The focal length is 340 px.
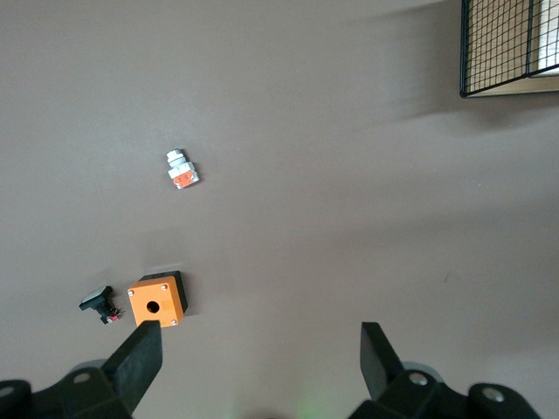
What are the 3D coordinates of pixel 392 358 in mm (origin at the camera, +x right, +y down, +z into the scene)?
(39, 51, 119)

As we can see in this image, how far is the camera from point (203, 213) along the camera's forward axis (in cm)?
60.3

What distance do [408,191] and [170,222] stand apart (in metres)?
0.43

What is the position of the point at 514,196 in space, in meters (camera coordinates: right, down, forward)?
(0.415, -0.029, 0.598)

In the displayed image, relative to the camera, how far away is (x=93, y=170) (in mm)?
589

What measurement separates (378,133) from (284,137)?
6.37 inches

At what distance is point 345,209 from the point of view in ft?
1.98

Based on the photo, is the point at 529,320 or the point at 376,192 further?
the point at 529,320

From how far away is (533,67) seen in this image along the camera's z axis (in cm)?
41.4

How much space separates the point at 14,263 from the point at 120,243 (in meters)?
0.20

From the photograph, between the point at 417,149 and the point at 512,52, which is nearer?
the point at 512,52

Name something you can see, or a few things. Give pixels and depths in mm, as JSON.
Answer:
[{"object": "orange-red block", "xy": [181, 170], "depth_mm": 561}]

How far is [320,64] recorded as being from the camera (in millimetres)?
560

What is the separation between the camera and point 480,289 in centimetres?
62.9

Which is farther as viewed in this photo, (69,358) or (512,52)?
(69,358)

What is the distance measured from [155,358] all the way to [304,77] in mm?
517

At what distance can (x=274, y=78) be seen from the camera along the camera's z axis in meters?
0.56

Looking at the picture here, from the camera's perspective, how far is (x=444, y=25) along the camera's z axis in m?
0.55
